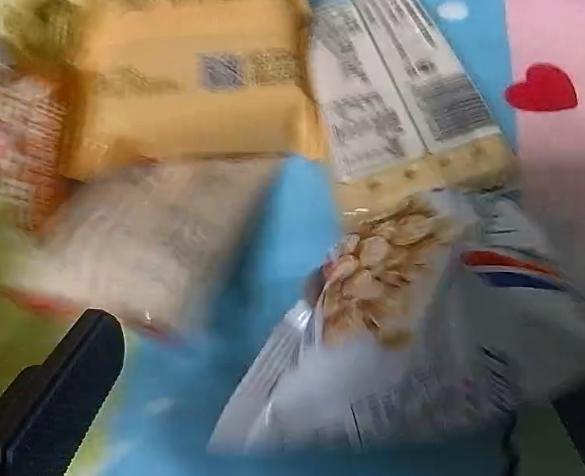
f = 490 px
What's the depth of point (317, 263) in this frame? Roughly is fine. 151 millimetres.
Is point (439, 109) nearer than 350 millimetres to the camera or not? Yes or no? Yes.
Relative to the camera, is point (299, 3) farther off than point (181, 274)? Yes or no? Yes.
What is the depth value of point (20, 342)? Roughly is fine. 169 millimetres.
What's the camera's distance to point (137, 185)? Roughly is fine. 165 millimetres.
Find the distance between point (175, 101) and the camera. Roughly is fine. 148 millimetres.
